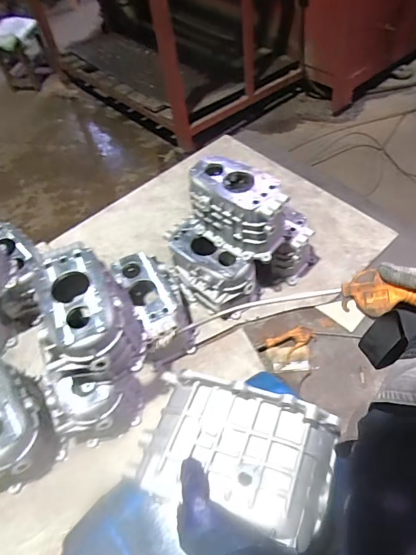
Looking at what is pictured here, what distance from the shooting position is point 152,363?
3.319 feet

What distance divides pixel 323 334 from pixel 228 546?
69.1 cm

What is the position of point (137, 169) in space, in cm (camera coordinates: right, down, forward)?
(-39.9, -63.7, 242.2)

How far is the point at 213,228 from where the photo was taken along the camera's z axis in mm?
1025

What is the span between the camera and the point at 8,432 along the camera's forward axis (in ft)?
2.716

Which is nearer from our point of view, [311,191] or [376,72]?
[311,191]

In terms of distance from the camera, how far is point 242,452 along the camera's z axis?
1.619 ft

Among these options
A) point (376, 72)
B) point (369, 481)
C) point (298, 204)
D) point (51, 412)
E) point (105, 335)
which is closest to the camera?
point (369, 481)

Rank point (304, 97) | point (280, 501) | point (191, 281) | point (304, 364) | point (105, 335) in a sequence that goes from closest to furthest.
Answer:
1. point (280, 501)
2. point (105, 335)
3. point (304, 364)
4. point (191, 281)
5. point (304, 97)

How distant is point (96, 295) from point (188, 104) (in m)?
2.288

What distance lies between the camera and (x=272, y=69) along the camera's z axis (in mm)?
2224

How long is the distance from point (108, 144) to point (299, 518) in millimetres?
2615

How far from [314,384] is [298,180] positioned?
0.741m

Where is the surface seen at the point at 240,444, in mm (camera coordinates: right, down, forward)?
(43, 217, 500)

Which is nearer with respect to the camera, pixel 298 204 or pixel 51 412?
pixel 51 412

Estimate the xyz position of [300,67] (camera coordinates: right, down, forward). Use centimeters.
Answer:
(56.0, -123.8, 231.8)

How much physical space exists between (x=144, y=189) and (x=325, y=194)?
649 mm

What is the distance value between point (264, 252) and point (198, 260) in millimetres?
171

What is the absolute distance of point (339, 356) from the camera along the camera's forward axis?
97.3 cm

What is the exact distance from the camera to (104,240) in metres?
1.316

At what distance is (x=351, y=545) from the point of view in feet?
0.641

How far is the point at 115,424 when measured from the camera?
36.62 inches

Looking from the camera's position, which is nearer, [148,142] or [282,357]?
[282,357]
